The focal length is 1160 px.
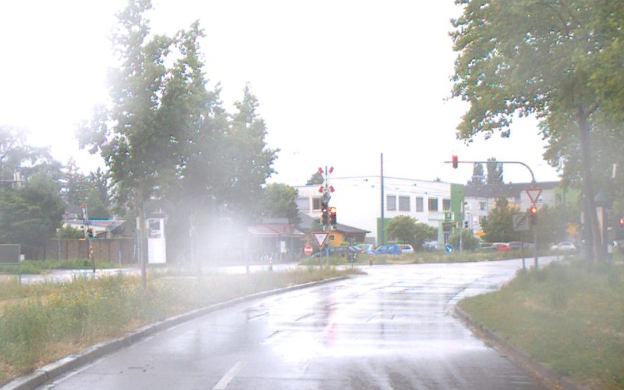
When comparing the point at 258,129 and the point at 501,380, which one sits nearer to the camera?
the point at 501,380

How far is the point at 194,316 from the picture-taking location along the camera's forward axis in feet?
82.8

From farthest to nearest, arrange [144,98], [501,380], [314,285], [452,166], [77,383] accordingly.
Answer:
[452,166], [314,285], [144,98], [501,380], [77,383]

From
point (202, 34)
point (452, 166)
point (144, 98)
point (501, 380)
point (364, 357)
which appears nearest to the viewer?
point (501, 380)

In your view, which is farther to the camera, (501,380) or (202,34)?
(202,34)

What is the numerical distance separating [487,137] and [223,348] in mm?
31218

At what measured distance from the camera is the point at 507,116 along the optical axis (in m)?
42.6

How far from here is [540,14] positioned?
112ft

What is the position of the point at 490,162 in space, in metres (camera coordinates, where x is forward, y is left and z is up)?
(57.46, -8.59, 1.48)

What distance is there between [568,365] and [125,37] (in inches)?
577

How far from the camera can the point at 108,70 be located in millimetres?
26426

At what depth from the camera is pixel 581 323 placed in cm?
1887

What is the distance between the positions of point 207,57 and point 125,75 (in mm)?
7636

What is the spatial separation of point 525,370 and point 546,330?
360 cm

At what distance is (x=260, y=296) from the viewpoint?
35.8 meters

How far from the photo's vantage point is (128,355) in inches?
658

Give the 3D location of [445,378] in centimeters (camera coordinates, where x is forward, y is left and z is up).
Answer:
(1416, -160, -212)

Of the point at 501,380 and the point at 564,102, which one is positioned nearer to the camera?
the point at 501,380

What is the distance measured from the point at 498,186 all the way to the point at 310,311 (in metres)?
11.4

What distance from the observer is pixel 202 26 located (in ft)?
109

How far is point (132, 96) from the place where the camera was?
2642 centimetres

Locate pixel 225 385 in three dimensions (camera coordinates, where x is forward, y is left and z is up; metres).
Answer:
(13.31, 1.00, -2.09)

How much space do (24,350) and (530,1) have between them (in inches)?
889
